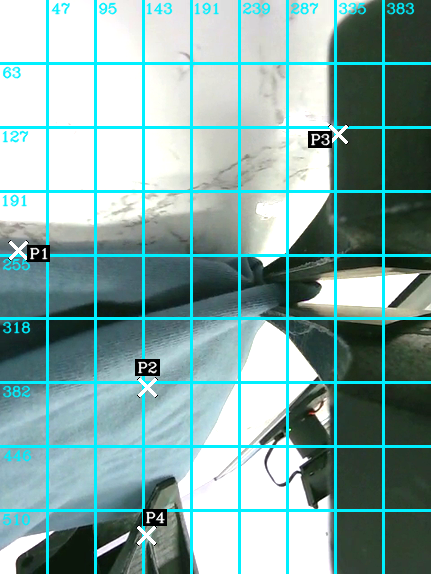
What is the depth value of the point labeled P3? Its depth is about 1.3 inches.
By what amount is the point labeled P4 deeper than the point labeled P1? 4.6 inches behind.
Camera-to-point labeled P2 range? It's about 5.9 inches away.
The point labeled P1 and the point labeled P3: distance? About 3.3 inches, straight-line.
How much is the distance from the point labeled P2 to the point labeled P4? Approximately 4.7 inches.
